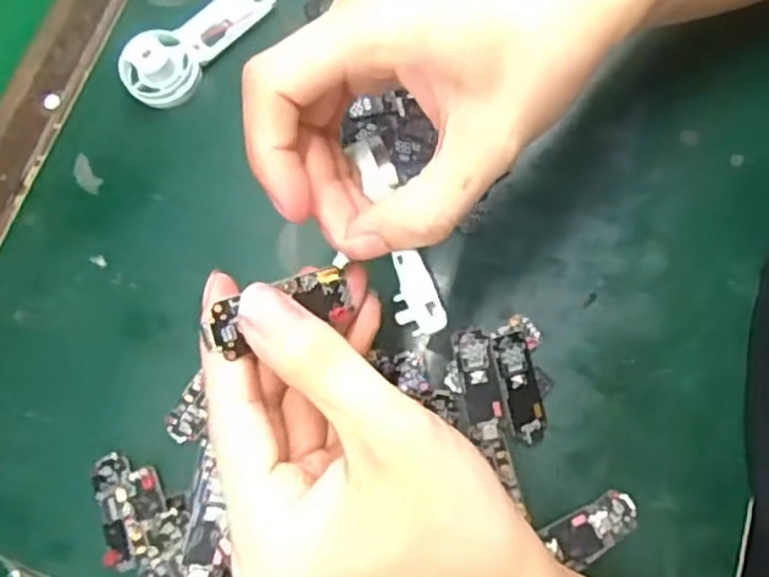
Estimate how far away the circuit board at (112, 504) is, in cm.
32.8
